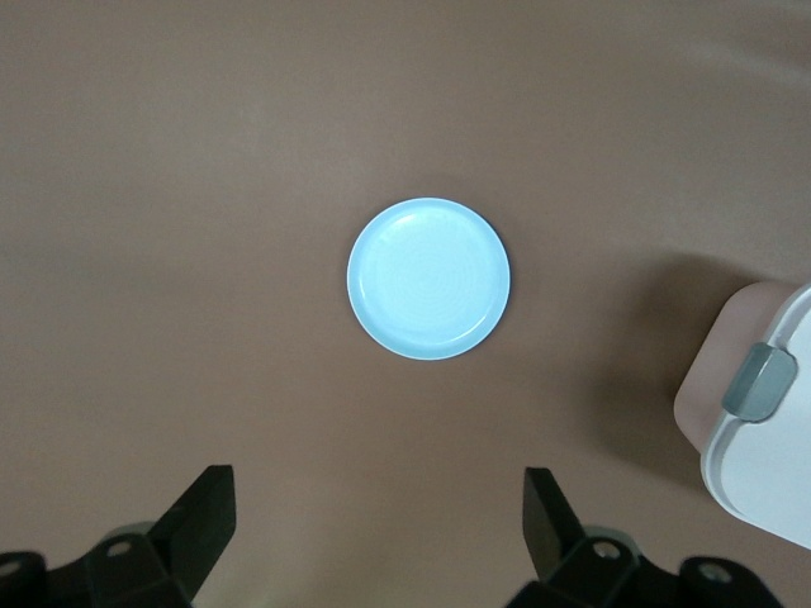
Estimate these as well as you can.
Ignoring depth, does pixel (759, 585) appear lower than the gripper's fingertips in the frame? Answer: yes
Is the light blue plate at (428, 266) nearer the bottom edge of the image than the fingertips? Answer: no
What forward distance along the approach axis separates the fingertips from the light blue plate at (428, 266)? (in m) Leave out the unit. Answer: 0.41
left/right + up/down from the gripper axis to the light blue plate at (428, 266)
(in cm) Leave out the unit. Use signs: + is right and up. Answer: (3, 8)
